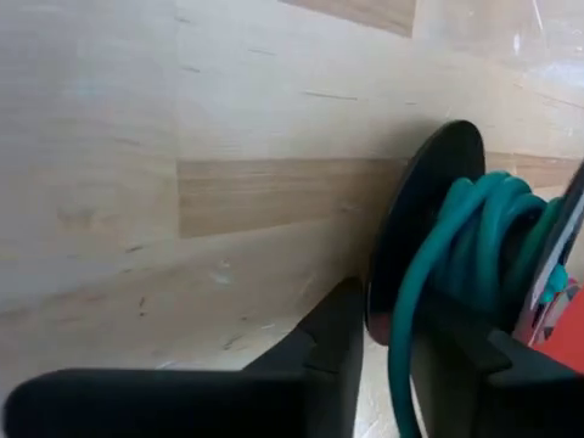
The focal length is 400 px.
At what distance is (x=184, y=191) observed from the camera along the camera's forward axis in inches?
2.81

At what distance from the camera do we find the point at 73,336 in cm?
6.8

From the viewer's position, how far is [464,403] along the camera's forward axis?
0.058 m

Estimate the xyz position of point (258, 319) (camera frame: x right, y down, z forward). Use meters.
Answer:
(-0.007, 0.022, 0.089)

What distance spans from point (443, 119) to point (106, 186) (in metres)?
0.085

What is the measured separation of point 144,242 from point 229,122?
0.026 m

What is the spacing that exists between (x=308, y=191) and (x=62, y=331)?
0.051 metres

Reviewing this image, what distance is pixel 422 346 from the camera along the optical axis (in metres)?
0.078

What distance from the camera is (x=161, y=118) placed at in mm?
66

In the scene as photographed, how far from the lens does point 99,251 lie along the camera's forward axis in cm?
6.7

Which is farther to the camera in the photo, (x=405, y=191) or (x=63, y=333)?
(x=405, y=191)

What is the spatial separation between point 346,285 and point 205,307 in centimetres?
3.3

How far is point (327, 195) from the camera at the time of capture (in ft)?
0.295

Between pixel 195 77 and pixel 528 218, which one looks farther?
pixel 528 218

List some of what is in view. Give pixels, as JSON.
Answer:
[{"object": "loose strand", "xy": [399, 353]}]

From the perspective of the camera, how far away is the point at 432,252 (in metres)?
0.082

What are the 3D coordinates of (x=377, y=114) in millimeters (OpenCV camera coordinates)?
(20, -24, 91)
